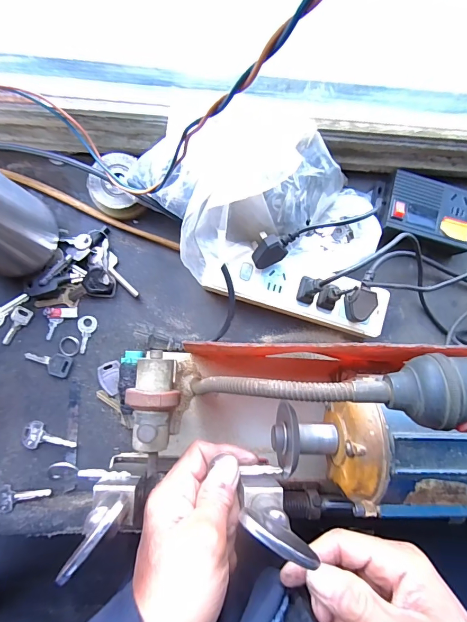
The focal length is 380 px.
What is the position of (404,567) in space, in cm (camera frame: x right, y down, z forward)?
(10.5, 15.8, 23.4)

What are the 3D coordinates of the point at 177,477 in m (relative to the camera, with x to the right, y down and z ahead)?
(-0.038, 0.115, 0.262)

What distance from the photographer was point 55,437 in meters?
0.37

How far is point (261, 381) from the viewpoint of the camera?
20.9cm

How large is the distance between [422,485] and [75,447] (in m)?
0.31

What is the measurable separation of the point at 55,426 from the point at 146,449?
0.16 m

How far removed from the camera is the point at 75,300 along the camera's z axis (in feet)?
1.29

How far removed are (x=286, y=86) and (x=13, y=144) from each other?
264 mm

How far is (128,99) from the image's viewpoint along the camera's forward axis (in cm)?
35.6

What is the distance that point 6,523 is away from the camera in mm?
358

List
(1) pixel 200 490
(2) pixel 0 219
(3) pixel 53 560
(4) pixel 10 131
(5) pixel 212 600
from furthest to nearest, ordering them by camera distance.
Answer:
1. (3) pixel 53 560
2. (4) pixel 10 131
3. (2) pixel 0 219
4. (1) pixel 200 490
5. (5) pixel 212 600

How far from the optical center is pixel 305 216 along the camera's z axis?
38.4cm

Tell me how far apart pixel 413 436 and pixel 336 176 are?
26.3 cm

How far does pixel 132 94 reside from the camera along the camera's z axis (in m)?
0.35

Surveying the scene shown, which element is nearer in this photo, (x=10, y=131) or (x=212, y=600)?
(x=212, y=600)

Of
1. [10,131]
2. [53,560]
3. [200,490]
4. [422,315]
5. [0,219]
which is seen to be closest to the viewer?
[200,490]

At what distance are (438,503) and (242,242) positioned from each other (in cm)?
27.3

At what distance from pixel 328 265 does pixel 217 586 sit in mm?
295

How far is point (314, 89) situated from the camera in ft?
1.09

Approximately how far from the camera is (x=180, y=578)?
0.701 ft

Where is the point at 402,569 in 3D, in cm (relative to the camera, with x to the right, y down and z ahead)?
(10.4, 15.9, 23.4)

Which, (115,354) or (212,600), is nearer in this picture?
(212,600)

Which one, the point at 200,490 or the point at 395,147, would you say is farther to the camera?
the point at 395,147
